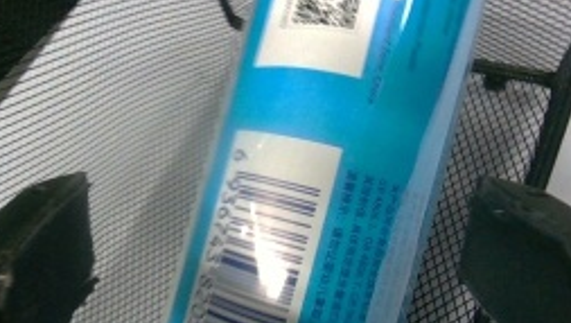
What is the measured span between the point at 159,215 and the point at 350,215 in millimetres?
164

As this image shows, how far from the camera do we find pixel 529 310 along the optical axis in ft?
0.268

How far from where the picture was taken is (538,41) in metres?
0.206

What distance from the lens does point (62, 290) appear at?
0.249ft

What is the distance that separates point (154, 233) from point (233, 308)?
151 mm

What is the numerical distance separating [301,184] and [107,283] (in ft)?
0.555

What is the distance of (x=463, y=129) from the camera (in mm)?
226

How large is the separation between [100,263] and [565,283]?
21.7 centimetres

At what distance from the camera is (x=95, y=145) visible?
258 millimetres

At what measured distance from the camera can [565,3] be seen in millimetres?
187

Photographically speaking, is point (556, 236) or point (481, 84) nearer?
point (556, 236)

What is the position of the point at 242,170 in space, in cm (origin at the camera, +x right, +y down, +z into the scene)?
(-1.0, 0.2, 10.8)

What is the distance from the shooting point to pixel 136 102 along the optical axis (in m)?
0.269

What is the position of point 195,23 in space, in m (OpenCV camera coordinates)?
(-0.051, -0.078, 0.276)

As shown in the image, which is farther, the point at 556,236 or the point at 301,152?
the point at 301,152

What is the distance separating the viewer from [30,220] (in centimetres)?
6.9

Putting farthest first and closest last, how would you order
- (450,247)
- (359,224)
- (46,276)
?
(450,247), (359,224), (46,276)

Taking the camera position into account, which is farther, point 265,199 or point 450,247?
point 450,247

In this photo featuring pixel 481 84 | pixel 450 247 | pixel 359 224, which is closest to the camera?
pixel 359 224

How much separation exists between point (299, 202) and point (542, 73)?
0.154 m

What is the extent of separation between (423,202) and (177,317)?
0.061 metres

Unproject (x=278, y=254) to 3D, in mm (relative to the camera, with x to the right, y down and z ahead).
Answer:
(-2, 19, 102)

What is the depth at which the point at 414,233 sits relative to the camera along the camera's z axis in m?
0.106
